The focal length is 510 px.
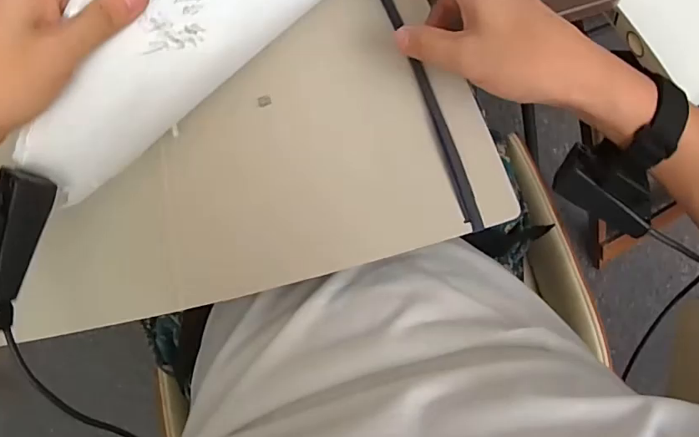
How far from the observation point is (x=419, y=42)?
0.30 m

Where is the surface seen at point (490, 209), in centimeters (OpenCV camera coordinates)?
(9.3, -0.5, 32.9)

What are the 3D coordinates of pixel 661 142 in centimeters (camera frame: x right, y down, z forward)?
(19.0, -4.2, 26.5)

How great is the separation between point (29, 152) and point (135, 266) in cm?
14.0

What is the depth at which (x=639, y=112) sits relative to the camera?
0.25 m

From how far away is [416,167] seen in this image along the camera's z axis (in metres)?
0.36

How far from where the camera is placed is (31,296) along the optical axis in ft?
1.16

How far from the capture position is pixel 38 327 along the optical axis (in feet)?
1.13

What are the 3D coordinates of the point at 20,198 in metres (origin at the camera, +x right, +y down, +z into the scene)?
(-0.164, -0.009, 0.220)

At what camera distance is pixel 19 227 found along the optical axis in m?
0.23

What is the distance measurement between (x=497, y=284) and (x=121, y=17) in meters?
0.29

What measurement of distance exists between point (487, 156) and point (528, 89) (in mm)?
78

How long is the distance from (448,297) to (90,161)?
238mm

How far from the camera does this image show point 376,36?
39.3cm

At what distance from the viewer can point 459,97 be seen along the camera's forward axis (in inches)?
13.99

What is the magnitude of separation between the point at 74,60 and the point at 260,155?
173mm

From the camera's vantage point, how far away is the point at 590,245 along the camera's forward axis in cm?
98.9
